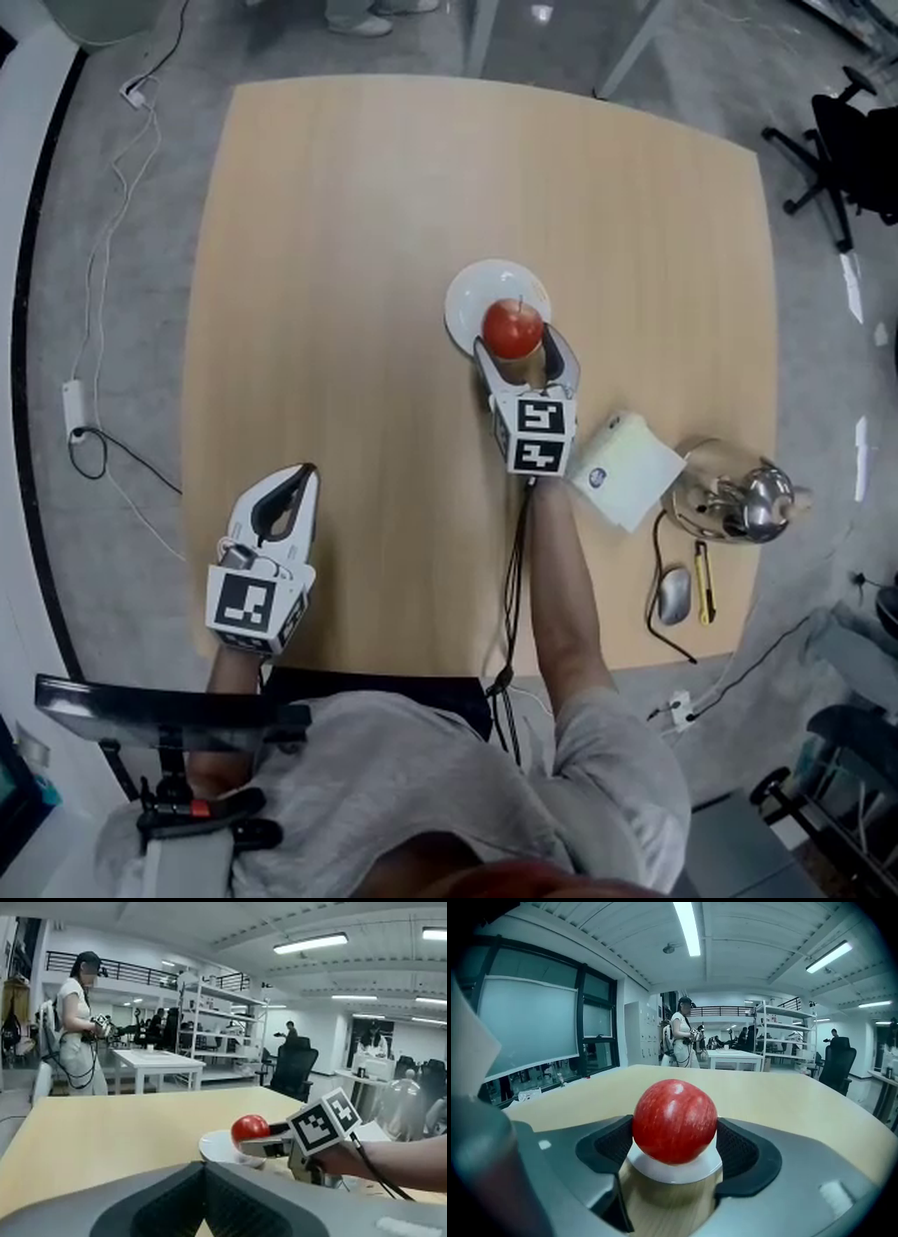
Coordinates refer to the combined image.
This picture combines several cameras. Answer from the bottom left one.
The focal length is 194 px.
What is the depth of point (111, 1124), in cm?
47.0
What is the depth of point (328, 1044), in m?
4.831
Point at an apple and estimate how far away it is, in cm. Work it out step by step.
Pixel: (251, 1127)
Edge pixels: (230, 1132), (268, 1123)
Size in pixels = sqrt((268 - 230)^2 + (1132 - 1123)^2) = 39 px
Real size ≈ 7.7 cm
Distance from the camera = focal length * real size / size in pixels = 194 * 7.7 / 39 = 38.3 cm
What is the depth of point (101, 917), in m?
2.413
